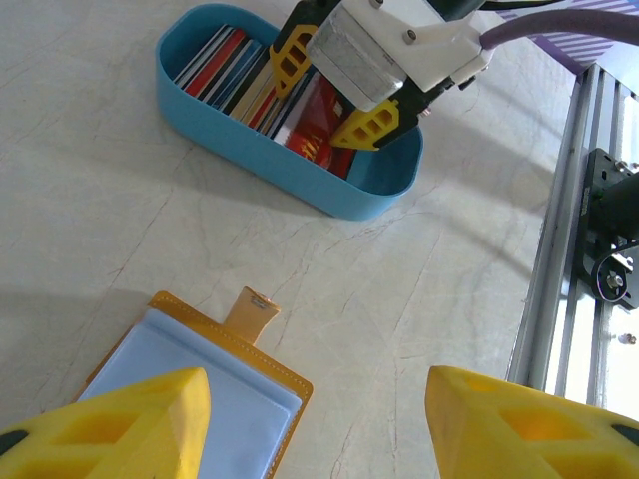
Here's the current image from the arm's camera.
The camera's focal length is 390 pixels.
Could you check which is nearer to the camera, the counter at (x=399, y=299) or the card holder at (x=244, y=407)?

the card holder

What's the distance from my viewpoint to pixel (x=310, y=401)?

about 22.7 centimeters

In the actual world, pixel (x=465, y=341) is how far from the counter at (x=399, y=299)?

about 5.9 centimeters

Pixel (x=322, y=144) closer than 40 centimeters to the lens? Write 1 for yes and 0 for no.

1

